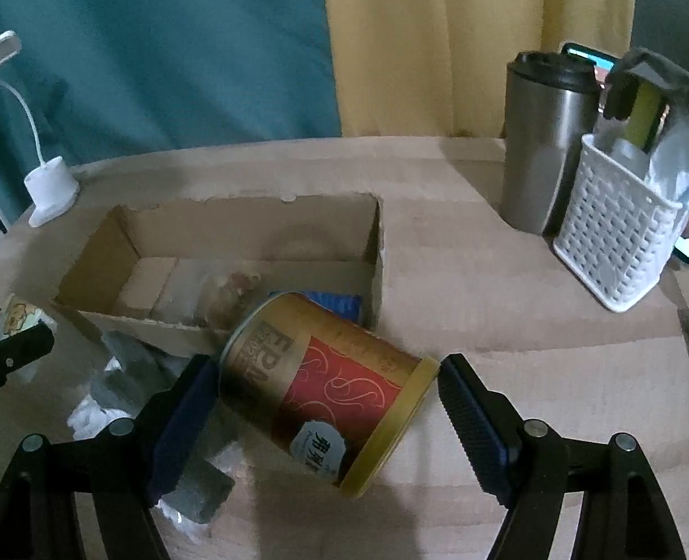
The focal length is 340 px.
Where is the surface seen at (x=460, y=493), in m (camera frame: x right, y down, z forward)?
(0.070, 0.126, 0.168)

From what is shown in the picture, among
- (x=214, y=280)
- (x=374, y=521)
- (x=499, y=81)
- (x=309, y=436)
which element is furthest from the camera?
(x=499, y=81)

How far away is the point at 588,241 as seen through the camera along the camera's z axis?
236 mm

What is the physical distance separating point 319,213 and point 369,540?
22.9cm

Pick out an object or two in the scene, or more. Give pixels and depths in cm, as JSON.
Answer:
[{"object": "box", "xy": [109, 245], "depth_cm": 27.8}, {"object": "steel tumbler", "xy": [545, 145], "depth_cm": 23.6}, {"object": "white perforated basket", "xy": [612, 240], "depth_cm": 20.8}]

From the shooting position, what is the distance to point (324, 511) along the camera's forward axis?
0.554 ft

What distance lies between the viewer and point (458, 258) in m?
0.295

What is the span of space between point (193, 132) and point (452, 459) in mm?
563

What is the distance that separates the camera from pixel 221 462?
192 millimetres

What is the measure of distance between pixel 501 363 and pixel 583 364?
70mm

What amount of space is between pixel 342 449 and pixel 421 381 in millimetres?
31

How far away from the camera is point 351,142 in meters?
0.471

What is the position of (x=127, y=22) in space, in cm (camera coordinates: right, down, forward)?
(-30.9, -36.9, 31.7)

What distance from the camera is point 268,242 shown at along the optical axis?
29.0 centimetres

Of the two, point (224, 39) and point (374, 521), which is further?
point (224, 39)

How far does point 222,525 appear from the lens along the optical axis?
0.162 m

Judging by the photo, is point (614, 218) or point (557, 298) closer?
point (614, 218)

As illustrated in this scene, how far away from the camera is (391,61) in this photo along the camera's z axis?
376 millimetres
